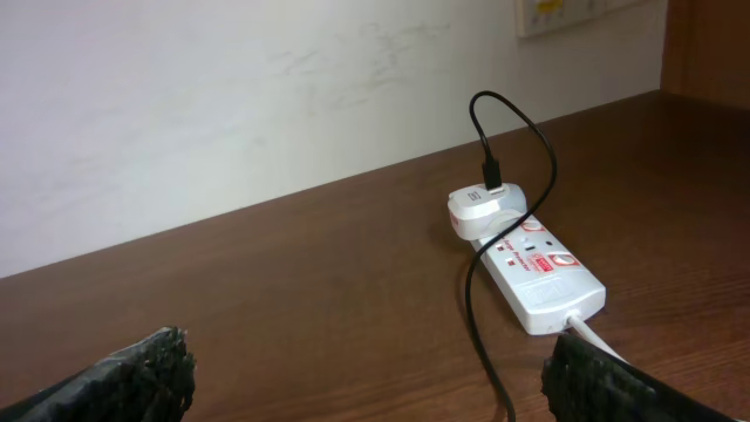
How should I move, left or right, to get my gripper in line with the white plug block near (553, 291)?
right
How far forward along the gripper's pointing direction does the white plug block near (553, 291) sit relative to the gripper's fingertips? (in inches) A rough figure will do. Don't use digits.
six inches
